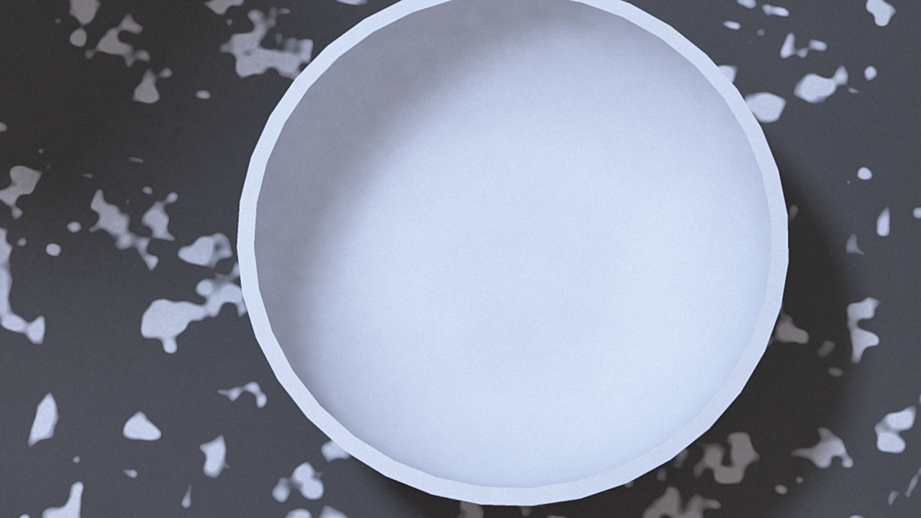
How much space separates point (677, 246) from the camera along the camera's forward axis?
13.99 inches

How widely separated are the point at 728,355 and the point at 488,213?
57 mm

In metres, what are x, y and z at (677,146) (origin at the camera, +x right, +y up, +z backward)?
(0.041, 0.022, -0.355)

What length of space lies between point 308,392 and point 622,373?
0.207 feet

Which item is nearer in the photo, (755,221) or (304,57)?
(755,221)

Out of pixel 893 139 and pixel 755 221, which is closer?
pixel 755 221

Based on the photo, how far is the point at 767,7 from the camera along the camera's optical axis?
377mm

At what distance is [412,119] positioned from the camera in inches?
14.21

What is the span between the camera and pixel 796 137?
14.53 inches

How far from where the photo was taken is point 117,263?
36.4 cm

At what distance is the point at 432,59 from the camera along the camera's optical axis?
356mm

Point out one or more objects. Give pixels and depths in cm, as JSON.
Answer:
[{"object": "bowl", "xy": [512, 245], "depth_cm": 35.9}]

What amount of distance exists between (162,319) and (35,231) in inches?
1.24

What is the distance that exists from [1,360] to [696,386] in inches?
5.24

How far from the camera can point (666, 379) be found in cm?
34.4

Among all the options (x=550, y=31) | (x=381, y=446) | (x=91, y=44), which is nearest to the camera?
(x=381, y=446)

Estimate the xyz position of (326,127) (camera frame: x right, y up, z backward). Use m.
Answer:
(-0.025, 0.025, -0.351)

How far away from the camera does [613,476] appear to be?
31.9 cm
